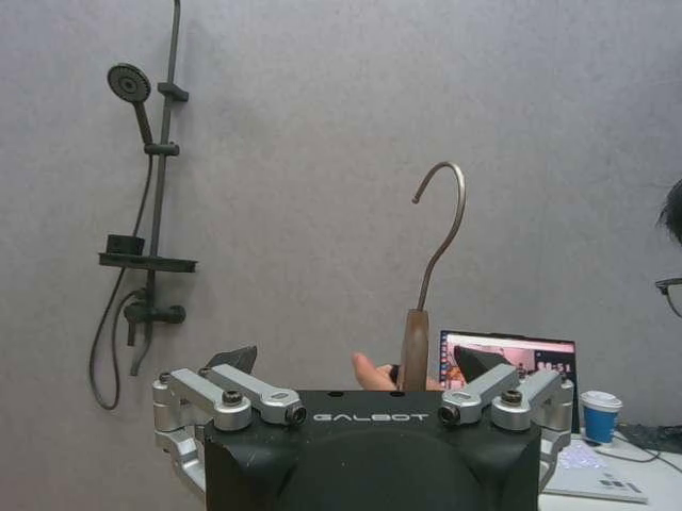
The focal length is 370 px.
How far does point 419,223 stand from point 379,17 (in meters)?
0.690

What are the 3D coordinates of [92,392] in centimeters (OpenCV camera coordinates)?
(-85.2, 47.1, 124.6)

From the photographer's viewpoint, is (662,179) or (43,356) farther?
(43,356)

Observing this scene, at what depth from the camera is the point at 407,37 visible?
1.181 metres

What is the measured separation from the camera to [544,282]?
1101 millimetres

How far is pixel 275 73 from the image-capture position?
1.224m

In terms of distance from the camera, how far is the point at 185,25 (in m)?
1.265

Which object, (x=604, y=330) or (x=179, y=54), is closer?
(x=604, y=330)

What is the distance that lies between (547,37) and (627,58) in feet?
0.788

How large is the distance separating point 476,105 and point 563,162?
0.314m

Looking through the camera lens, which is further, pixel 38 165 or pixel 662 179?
pixel 38 165

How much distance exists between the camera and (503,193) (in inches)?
44.39

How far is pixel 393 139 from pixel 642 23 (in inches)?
31.99

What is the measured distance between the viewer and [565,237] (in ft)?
3.610

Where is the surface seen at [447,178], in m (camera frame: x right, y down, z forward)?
(0.325, -0.235, 1.119)

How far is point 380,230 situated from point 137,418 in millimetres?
1028

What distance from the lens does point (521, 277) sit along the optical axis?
1109 millimetres

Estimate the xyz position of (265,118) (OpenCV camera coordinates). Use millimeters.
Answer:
(-247, -456, 1221)

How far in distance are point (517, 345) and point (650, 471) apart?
0.382 metres

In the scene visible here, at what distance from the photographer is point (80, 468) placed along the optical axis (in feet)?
4.069

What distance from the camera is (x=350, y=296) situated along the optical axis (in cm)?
116.4
